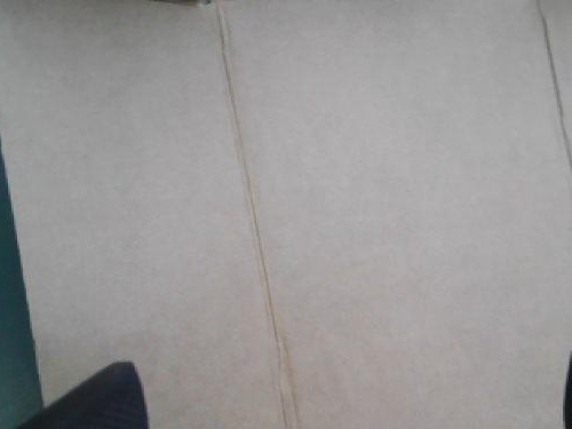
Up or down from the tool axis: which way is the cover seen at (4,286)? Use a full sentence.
For pointing at the cover seen at (4,286), the required vertical shift in the end effector's frame is down.
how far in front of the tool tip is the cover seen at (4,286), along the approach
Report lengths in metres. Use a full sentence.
Only counting the approach direction, the cover seen at (4,286) is forward of the fingertip plane by 0.135 m.
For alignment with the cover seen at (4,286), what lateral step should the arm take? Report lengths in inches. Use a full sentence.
The off-center distance of the cover seen at (4,286) from the gripper centerline is 6.1 in left.
